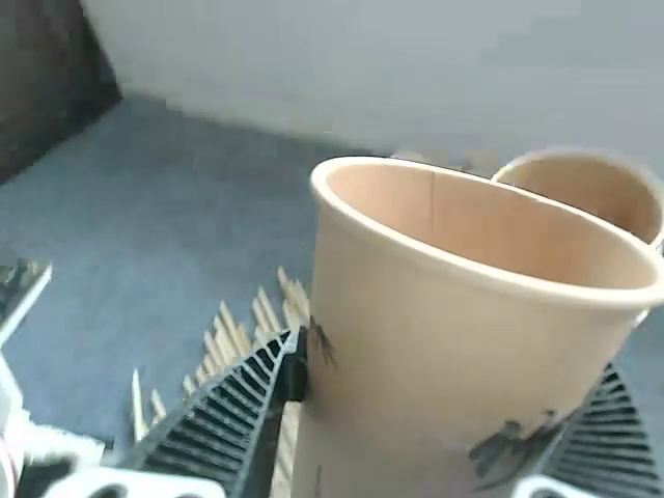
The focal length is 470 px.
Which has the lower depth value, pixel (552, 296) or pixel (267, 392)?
Pixel (552, 296)
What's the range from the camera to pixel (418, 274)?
2.8 inches
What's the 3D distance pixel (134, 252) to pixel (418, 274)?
19.2 inches
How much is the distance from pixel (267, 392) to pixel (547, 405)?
2.1 inches
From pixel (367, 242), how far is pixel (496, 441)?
1.6 inches
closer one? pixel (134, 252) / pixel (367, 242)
Pixel (367, 242)
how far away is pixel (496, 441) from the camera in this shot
3.2 inches
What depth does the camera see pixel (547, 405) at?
3.1 inches
